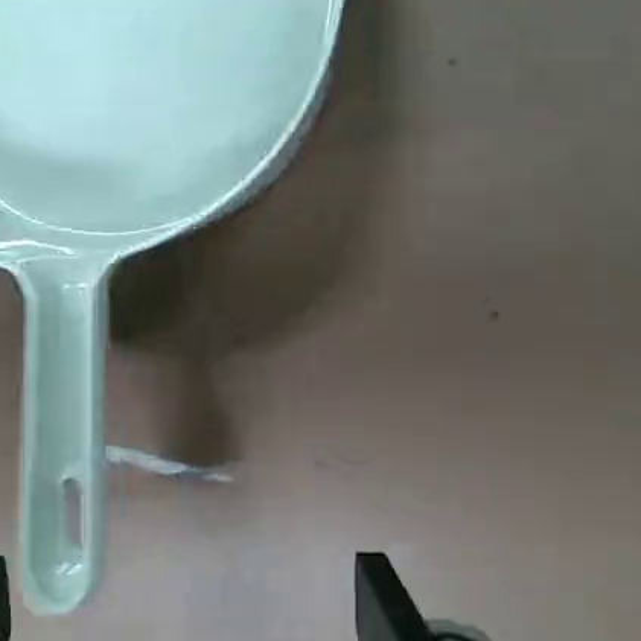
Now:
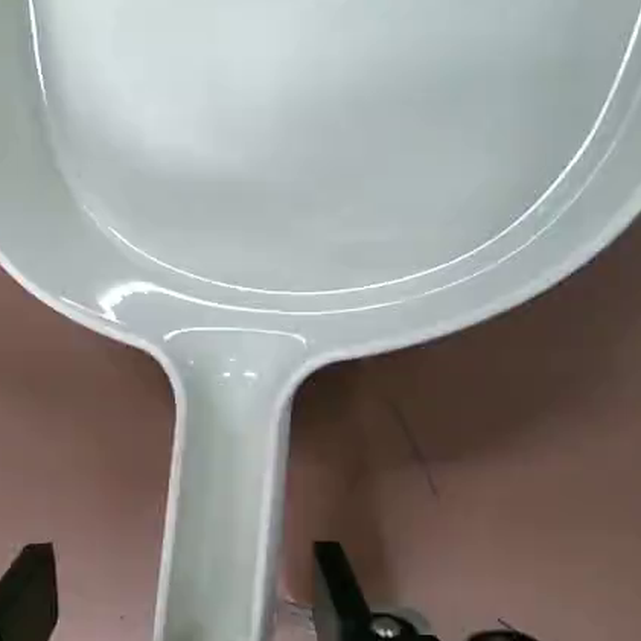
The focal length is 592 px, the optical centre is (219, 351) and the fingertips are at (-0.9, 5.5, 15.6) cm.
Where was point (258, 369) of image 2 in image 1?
[88, 272]
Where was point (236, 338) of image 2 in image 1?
[78, 260]
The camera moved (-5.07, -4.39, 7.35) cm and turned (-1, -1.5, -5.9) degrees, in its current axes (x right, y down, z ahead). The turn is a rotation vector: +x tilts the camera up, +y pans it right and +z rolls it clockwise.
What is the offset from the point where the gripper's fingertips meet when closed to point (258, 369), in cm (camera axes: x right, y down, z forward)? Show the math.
Same point in image 1: (88, 272)
Lens distortion: small
With the camera's turn undone = (88, 272) rotated by (1, 1.5, 5.9) degrees = (113, 250)
Shift in x = 113 − 258 = -145 px
Pixels from centre = 113 − 219 = -106 px
Depth = (focal length × move right − pixels from centre × move ahead) ÷ shift = (592 × (-5.07) − (-106) × 7.35) ÷ (-145) = (-3001.44 − (-779.1)) ÷ (-145) = -2222.34 ÷ (-145) = 15.3 cm
Right of the camera = (x − centre x) × depth ÷ focal length = (258 − 219) × 15.3 ÷ 592 = 1.0 cm
Down from the camera = (y − centre y) × depth ÷ focal length = (369 − 351) × 15.3 ÷ 592 = 0.5 cm
From the fingertips = (right, down, depth) − fingertips = (1.0, 0.5, 15.3) − (-0.9, 5.5, 15.6) = (1.9, -5.0, -0.3) cm
Between the fingers? no
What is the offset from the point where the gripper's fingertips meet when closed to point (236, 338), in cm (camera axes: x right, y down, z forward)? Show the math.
Same point in image 1: (78, 260)
Lens distortion: small
With the camera's turn undone = (78, 260) rotated by (1, 1.5, 5.9) degrees = (104, 237)
Shift in x = 104 − 236 = -132 px
Pixels from centre = 104 − 219 = -115 px
Depth = (focal length × move right − pixels from centre × move ahead) ÷ shift = (592 × (-5.07) − (-115) × 7.35) ÷ (-132) = (-3001.44 − (-845.25)) ÷ (-132) = -2156.19 ÷ (-132) = 16.3 cm
Right of the camera = (x − centre x) × depth ÷ focal length = (236 − 219) × 16.3 ÷ 592 = 0.5 cm
Down from the camera = (y − centre y) × depth ÷ focal length = (338 − 351) × 16.3 ÷ 592 = -0.4 cm
From the fingertips = (right, down, depth) − fingertips = (0.5, -0.4, 16.3) − (-0.9, 5.5, 15.6) = (1.4, -5.9, 0.7) cm
Between the fingers? no
